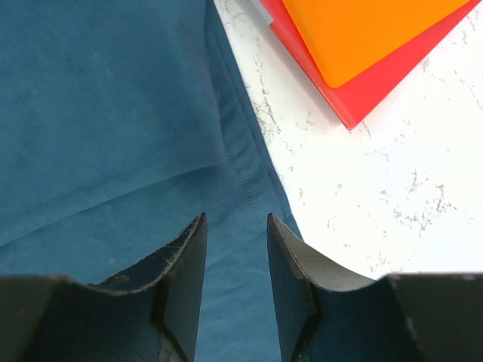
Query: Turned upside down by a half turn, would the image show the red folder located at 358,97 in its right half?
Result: No
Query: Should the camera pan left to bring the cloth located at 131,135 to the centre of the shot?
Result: Yes
